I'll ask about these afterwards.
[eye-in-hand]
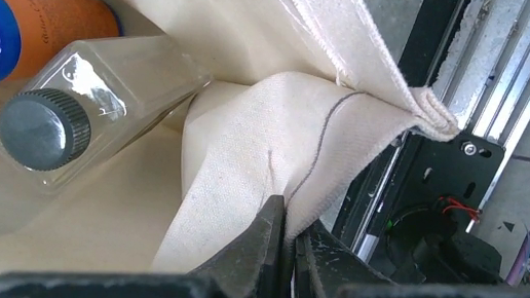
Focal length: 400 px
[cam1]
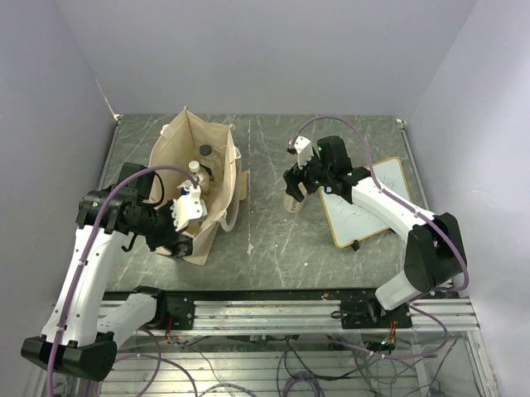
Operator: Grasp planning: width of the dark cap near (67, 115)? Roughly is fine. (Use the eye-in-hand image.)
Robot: 0.04 m
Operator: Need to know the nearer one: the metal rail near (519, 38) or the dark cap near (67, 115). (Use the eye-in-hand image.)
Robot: The dark cap
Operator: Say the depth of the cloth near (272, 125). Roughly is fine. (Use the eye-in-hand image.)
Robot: 0.17 m
